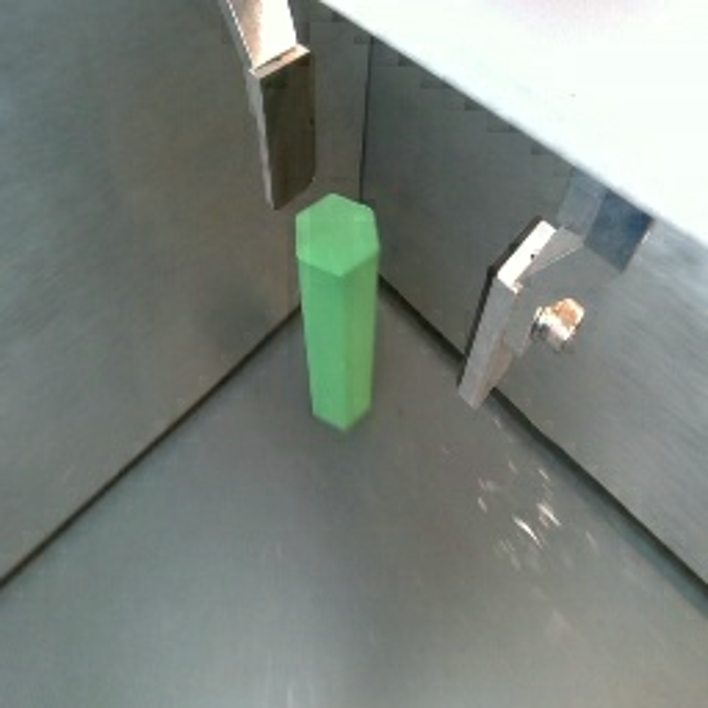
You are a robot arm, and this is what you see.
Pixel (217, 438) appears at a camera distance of 0.263 m.
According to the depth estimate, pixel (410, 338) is 0.296 m from the camera.
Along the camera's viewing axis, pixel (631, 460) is 0.228 m out.
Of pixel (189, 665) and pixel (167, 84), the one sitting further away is pixel (167, 84).
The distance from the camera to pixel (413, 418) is 0.268 m.
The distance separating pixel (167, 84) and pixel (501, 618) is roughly 0.284 m.
